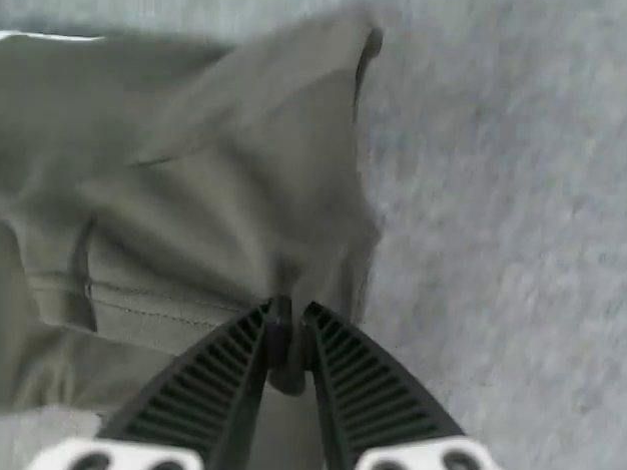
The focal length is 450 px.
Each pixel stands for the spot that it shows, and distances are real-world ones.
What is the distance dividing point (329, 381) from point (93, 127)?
0.178 metres

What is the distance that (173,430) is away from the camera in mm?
82

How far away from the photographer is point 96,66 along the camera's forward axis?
216mm

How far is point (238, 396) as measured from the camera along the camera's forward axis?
9.3 cm

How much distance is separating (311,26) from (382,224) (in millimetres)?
110

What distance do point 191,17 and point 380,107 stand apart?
0.354 feet

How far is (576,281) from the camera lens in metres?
0.262

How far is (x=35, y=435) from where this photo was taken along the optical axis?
10.12 inches

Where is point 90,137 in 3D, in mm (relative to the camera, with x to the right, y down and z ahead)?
(-104, -45, 215)

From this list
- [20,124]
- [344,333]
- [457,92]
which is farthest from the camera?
[457,92]

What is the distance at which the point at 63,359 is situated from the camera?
22.4cm

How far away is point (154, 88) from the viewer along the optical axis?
0.218 metres

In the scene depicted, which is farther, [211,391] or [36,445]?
[36,445]

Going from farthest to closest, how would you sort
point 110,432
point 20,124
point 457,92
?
point 457,92, point 20,124, point 110,432

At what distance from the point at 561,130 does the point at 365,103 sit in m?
0.112

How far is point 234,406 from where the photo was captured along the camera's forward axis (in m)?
0.090

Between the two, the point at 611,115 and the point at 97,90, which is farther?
the point at 611,115

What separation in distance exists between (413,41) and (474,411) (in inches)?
8.48

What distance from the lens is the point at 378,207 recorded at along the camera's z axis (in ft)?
0.822

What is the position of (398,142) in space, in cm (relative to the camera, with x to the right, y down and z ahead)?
(4.7, -5.1, 24.7)

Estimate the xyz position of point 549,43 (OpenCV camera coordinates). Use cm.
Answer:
(13.0, -10.5, 24.6)

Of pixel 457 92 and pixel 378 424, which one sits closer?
pixel 378 424

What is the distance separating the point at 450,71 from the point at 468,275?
0.373 feet
